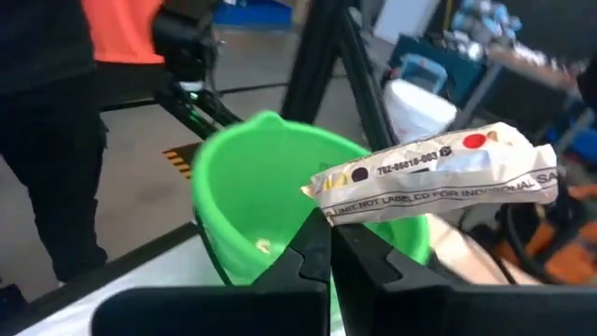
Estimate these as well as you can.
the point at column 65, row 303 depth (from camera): 23 centimetres
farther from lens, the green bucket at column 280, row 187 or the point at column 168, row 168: the point at column 168, row 168
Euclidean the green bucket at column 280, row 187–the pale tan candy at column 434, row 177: 21 centimetres
